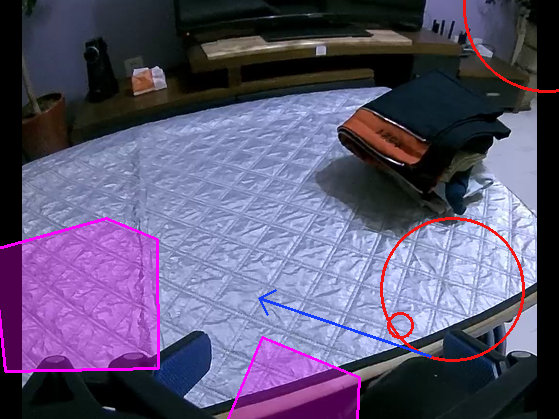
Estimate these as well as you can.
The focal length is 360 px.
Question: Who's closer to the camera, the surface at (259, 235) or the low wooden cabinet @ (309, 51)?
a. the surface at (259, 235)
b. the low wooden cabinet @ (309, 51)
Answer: a

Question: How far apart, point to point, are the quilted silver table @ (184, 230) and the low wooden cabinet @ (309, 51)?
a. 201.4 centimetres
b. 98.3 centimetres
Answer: b

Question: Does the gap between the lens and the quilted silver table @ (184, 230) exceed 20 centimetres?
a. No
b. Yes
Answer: b

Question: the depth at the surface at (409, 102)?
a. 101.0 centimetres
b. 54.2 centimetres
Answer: b

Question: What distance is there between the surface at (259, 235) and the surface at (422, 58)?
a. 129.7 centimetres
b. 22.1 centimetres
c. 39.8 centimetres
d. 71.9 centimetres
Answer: a

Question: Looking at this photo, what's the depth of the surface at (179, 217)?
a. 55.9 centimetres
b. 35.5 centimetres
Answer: a

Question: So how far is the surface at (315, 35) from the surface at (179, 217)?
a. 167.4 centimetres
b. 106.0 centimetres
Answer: b

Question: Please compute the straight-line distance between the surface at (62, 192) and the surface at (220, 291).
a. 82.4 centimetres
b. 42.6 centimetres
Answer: b

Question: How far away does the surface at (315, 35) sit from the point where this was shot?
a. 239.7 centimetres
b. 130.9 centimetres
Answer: b

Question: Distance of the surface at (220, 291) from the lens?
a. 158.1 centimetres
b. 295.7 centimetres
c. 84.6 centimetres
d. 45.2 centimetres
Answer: d

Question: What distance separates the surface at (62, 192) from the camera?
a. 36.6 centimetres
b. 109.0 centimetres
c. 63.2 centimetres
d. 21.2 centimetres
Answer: c

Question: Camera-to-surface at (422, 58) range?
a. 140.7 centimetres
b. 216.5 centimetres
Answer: a

